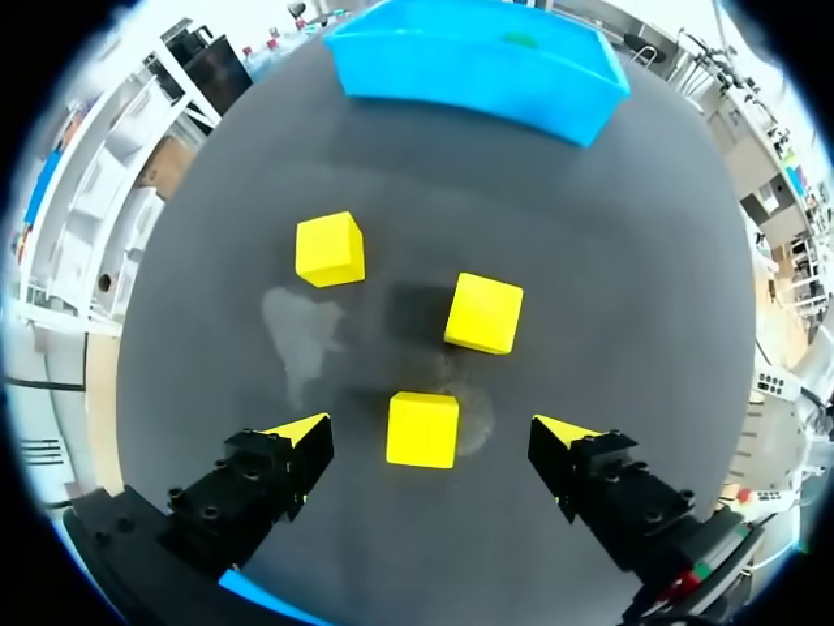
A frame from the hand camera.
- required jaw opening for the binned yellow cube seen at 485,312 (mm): 30
